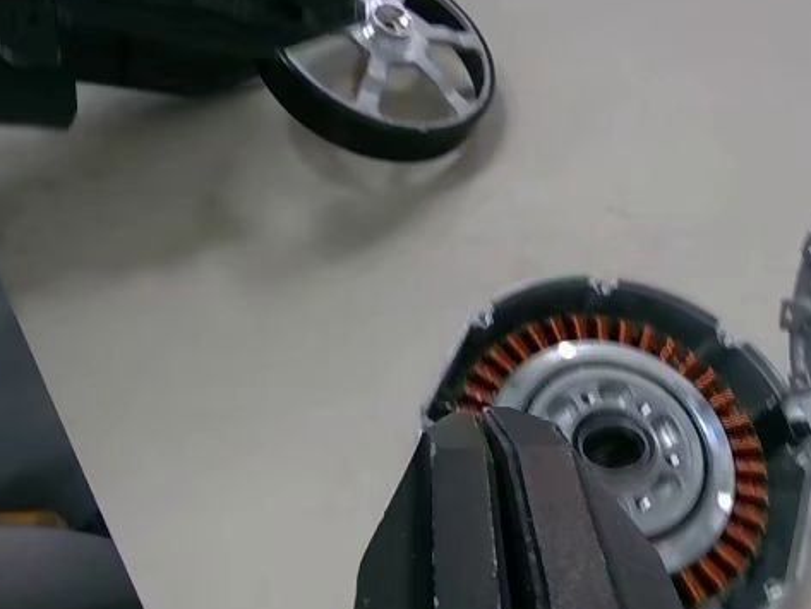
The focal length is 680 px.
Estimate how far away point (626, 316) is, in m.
0.181
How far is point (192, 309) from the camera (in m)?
0.205
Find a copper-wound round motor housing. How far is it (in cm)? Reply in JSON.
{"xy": [657, 398], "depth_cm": 16.7}
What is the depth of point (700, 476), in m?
0.158
